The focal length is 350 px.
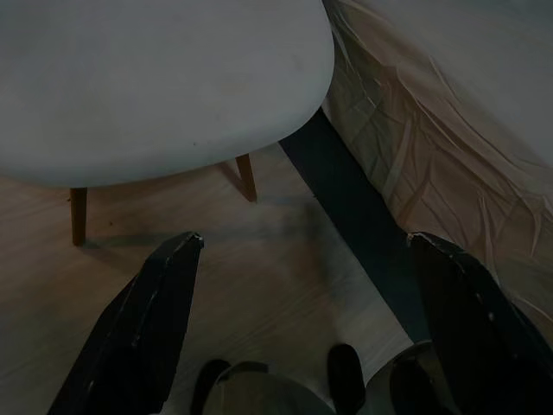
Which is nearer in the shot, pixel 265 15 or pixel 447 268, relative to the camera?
pixel 447 268

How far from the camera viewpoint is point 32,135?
0.321 meters

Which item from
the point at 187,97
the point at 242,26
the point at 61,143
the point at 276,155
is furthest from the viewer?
the point at 276,155

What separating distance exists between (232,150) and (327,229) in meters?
0.491

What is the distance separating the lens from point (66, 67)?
13.94 inches

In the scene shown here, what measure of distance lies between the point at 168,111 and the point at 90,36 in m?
0.120

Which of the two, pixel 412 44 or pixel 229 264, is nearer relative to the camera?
pixel 412 44

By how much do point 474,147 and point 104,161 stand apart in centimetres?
45.3

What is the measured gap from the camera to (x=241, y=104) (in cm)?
39.8

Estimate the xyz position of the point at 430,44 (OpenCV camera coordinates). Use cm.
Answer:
(21.7, -22.2, 48.9)

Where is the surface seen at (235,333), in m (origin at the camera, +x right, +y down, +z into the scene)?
(-0.083, 0.260, 0.689)

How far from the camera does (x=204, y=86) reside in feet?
1.288

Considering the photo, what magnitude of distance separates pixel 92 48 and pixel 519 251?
584 millimetres

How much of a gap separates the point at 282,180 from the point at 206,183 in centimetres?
18.4

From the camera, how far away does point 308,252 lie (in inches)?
31.56

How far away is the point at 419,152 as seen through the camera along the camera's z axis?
20.99 inches

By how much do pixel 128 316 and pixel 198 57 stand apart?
391mm

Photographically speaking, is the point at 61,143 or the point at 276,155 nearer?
the point at 61,143

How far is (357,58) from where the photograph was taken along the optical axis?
1.811ft

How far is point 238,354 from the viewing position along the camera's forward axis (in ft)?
2.209

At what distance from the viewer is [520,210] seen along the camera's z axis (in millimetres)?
449

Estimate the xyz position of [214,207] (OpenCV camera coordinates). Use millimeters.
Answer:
(-139, 13, 781)

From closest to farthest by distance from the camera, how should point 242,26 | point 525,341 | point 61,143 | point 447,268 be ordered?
point 525,341, point 447,268, point 61,143, point 242,26
